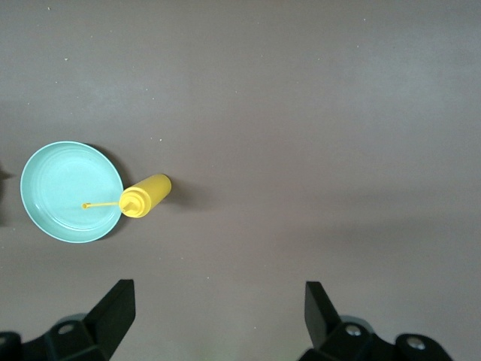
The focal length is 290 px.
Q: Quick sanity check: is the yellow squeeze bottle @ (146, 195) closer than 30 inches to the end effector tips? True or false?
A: True.
